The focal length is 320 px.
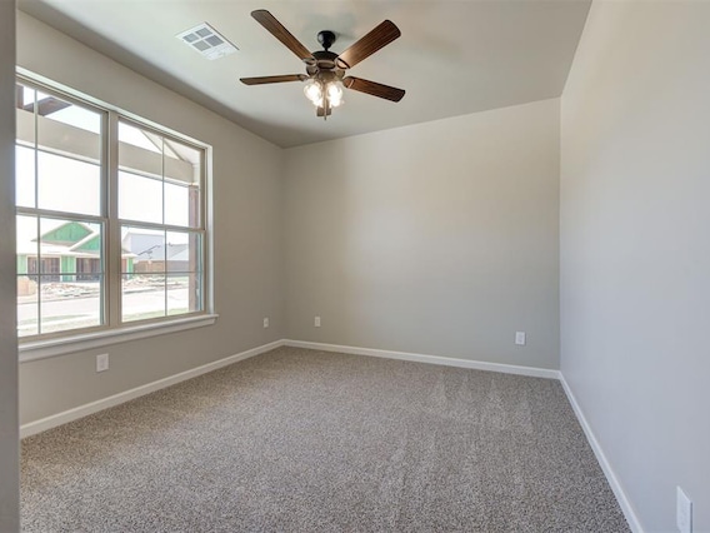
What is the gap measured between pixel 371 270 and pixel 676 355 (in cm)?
299

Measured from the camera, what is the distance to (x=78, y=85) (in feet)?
7.63

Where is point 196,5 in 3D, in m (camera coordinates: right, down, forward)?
(-0.95, -1.58, 1.98)

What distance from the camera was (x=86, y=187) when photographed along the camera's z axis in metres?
2.48

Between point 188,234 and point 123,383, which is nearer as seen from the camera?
point 123,383

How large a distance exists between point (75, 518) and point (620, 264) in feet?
8.88

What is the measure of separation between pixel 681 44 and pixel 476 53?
1606 mm

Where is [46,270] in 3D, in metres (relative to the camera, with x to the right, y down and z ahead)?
(-2.09, 0.03, 2.26)

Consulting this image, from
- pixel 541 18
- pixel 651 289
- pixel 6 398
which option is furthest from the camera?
pixel 541 18

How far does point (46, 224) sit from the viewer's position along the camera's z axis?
227 centimetres

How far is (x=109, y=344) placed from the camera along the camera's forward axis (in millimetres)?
2526

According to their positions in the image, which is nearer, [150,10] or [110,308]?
[150,10]

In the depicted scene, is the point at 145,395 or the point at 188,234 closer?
the point at 145,395

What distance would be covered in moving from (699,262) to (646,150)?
0.56 metres

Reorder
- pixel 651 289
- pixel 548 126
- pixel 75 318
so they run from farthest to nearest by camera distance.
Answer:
1. pixel 548 126
2. pixel 75 318
3. pixel 651 289

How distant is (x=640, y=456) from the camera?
1276 mm

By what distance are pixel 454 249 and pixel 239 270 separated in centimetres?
241

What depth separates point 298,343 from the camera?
4317mm

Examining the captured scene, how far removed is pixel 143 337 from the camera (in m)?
2.76

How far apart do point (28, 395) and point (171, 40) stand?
252cm

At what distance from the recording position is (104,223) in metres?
2.56

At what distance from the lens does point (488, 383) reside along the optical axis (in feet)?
9.65

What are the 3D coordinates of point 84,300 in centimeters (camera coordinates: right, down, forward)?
(-201, 26, 246)
